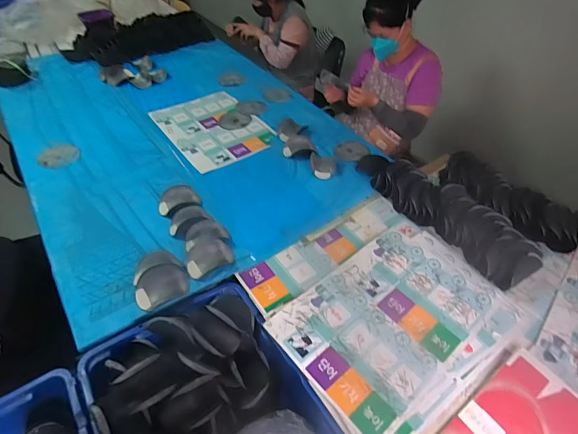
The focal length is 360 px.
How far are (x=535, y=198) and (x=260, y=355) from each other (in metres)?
1.072

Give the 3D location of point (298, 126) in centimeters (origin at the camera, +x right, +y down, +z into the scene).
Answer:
(4.7, -41.7, 168.8)

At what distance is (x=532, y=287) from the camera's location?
1.063 metres

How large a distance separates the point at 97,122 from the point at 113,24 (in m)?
1.015

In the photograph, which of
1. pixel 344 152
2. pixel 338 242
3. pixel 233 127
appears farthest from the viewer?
pixel 233 127

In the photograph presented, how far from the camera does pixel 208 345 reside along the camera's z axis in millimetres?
952

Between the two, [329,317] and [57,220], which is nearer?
[329,317]

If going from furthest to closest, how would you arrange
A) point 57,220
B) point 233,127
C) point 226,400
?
point 233,127, point 57,220, point 226,400

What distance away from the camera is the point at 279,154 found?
154.4 cm

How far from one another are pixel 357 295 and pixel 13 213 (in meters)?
1.826

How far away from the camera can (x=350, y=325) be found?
0.967 meters

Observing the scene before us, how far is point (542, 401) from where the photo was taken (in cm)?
81.6

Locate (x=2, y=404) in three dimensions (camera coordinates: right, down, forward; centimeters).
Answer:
(-64.5, 42.5, 87.9)

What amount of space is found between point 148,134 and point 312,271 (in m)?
1.045

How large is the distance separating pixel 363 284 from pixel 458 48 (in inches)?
66.02

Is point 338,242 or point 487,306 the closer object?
point 487,306

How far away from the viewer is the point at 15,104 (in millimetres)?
1956

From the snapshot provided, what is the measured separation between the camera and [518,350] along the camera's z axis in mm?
905

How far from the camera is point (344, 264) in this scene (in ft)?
3.626

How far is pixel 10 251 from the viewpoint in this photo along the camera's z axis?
1.417 m

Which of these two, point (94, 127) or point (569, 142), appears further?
point (94, 127)

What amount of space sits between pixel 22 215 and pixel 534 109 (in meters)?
2.541

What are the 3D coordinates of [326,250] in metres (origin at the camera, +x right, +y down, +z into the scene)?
(0.122, 0.107, 1.160)
